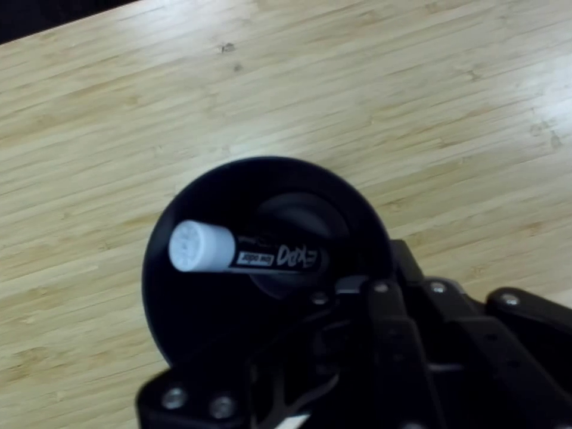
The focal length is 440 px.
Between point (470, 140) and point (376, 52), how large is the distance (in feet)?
0.266

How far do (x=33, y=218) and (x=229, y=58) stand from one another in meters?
0.164

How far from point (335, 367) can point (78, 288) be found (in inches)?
8.92

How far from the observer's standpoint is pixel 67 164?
289 millimetres

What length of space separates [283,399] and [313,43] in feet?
0.741

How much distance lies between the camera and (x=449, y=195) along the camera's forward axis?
10.83 inches

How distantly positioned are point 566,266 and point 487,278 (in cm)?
5.2

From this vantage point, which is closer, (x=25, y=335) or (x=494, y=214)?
(x=494, y=214)

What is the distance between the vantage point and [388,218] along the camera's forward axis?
0.278m

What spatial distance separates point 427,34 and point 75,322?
11.52 inches

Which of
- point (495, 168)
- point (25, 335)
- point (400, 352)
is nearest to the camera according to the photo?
point (400, 352)

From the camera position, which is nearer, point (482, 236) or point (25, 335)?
point (482, 236)

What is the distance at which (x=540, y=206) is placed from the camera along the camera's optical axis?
0.272 m

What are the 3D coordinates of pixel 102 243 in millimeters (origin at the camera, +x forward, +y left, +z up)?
(291, 119, -19)

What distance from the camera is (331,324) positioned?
0.118m

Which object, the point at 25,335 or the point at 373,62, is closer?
the point at 373,62

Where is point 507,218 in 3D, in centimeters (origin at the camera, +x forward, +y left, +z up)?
(27.4, -14.2, -0.2)

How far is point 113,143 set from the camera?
286 millimetres

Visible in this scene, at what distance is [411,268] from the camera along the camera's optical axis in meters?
0.141

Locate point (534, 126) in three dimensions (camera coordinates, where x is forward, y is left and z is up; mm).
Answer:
(269, -157, 56)

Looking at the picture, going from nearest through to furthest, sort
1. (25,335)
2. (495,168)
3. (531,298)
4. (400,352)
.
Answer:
1. (400,352)
2. (531,298)
3. (495,168)
4. (25,335)

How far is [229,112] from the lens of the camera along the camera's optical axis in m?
0.280

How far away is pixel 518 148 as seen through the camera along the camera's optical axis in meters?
0.271
